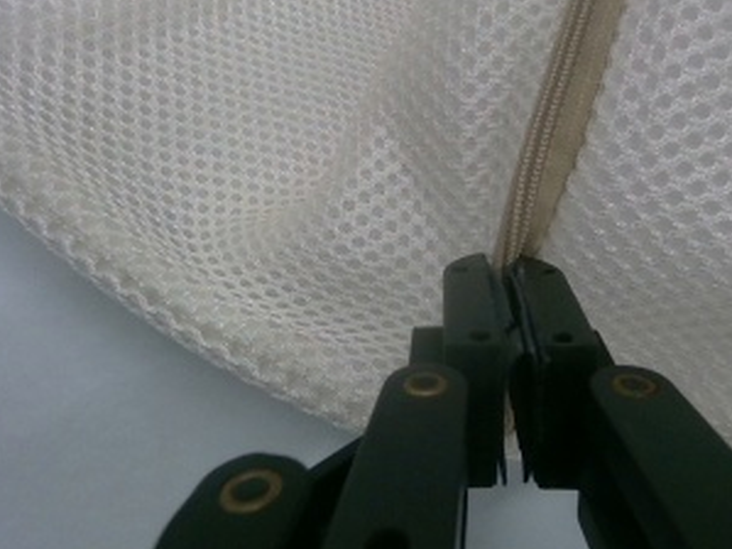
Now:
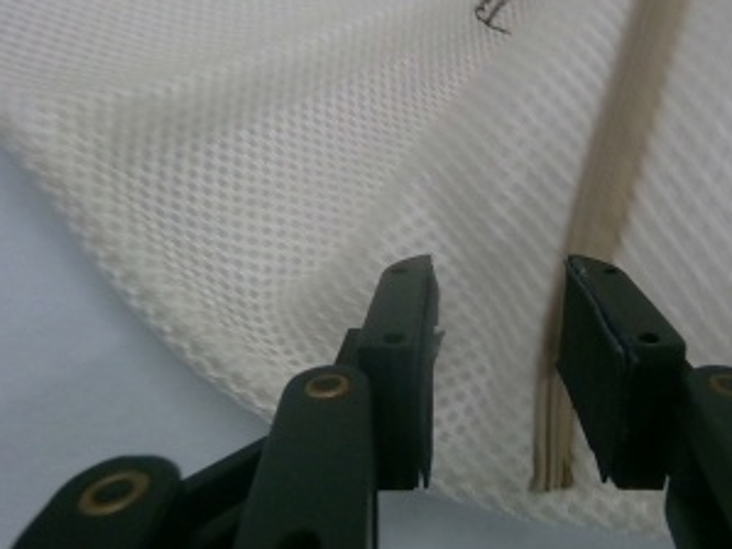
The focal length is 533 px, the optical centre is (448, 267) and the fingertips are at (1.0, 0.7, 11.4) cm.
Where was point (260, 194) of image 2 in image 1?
[191, 122]
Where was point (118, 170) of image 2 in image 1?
[13, 93]
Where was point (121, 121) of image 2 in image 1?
[9, 34]
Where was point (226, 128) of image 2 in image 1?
[145, 47]
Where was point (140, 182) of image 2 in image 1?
[43, 107]
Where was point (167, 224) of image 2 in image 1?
[94, 160]
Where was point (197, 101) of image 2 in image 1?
[106, 15]
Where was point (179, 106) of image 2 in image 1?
[84, 20]
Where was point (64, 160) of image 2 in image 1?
out of view
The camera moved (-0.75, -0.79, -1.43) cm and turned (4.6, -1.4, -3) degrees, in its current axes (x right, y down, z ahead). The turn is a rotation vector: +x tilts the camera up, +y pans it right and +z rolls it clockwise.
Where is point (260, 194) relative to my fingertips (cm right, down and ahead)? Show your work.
In image 1: (191, 122)
Lens distortion: small
With the camera's turn undone = (191, 122) rotated by (-4.6, 1.4, 3) degrees = (218, 156)
Disparity in x = 218 - 260 = -42 px
Pixels from centre = 218 - 448 = -230 px
Depth = (focal length × move right - pixels from centre × move ahead) / disparity = (533 × (-0.75) - (-230) × (-1.43)) / (-42) = (-399.75 - 328.9) / (-42) = -728.65 / (-42) = 17.3 cm
Right of the camera = (x - centre x) × depth / focal length = (260 - 448) × 17.3 / 533 = -6.1 cm
Down from the camera = (y - centre y) × depth / focal length = (194 - 267) × 17.3 / 533 = -2.4 cm
Offset = (right, down, depth) - fingertips = (-6.1, -2.4, 17.3) - (1.0, 0.7, 11.4) = (-7.1, -3.1, 5.9) cm
Between the fingers? no
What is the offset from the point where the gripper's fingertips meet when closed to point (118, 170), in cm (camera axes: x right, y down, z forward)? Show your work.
In image 1: (13, 93)
Lens distortion: small
With the camera's turn undone = (13, 93) rotated by (-4.6, 1.4, 3) degrees = (52, 121)
Disparity in x = 52 - 118 = -66 px
Pixels from centre = 52 - 448 = -396 px
Depth = (focal length × move right - pixels from centre × move ahead) / disparity = (533 × (-0.75) - (-396) × (-1.43)) / (-66) = (-399.75 - 566.28) / (-66) = -966.03 / (-66) = 14.6 cm
Right of the camera = (x - centre x) × depth / focal length = (118 - 448) × 14.6 / 533 = -9.0 cm
Down from the camera = (y - centre y) × depth / focal length = (170 - 267) × 14.6 / 533 = -2.7 cm
Offset = (right, down, depth) - fingertips = (-9.0, -2.7, 14.6) - (1.0, 0.7, 11.4) = (-10.0, -3.4, 3.2) cm
Between the fingers? no
